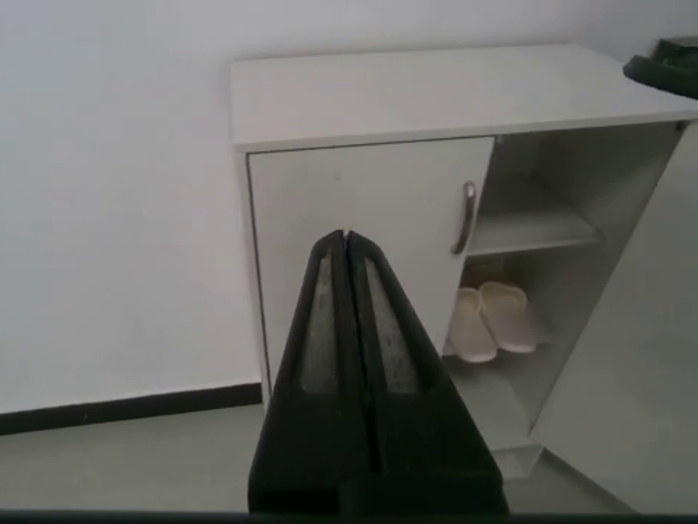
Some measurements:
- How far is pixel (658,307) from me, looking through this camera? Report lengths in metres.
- approx. 0.687 m
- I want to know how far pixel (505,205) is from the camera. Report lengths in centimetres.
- approx. 78.7 cm
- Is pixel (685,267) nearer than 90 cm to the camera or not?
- yep
